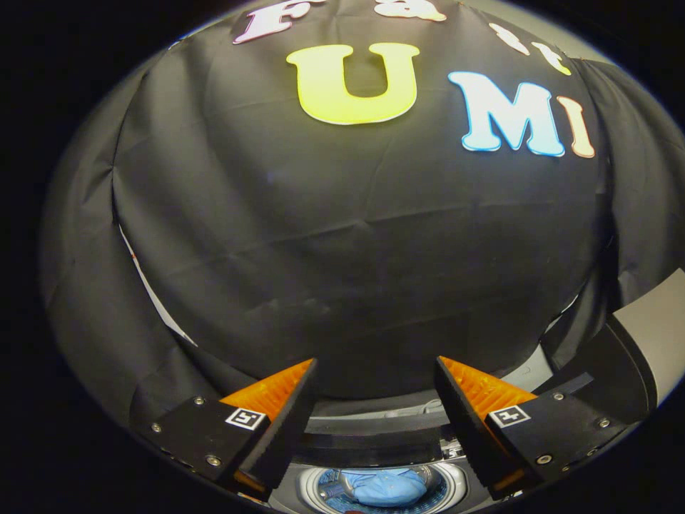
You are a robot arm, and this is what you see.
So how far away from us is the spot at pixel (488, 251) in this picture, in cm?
Approximately 57.9 cm
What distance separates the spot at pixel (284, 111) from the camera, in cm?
Approximately 41.1 cm
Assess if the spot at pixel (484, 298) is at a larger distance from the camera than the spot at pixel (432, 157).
Yes
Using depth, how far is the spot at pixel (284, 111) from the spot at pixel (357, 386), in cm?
Approximately 102.6 cm
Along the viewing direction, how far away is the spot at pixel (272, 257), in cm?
Approximately 53.4 cm
